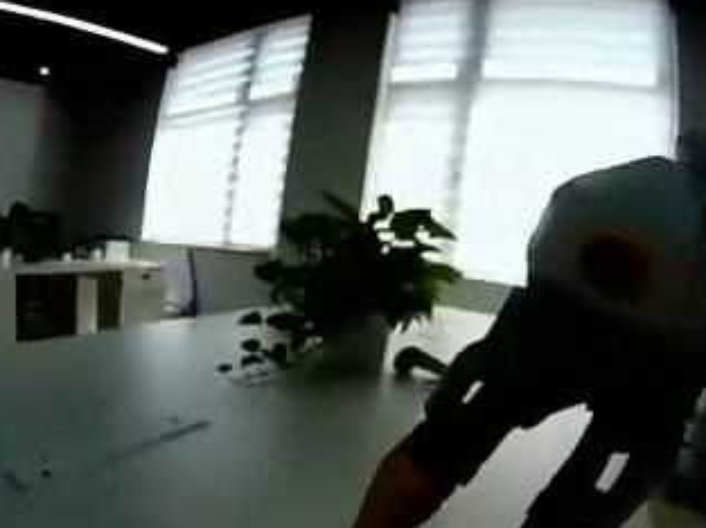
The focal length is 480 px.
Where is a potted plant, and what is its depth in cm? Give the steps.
Position in the image: (355, 280)
Edges: (263, 280), (448, 284)
Size in the image = √((448 - 263)² + (284 - 280)²) = 185 px
True size ≈ 38.9 cm
Distance = focal length × true size / size in the image = 480 × 38.9 / 185 = 100.9 cm
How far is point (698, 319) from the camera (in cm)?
13.6
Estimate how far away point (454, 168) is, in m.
2.614
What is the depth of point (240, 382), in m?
0.794
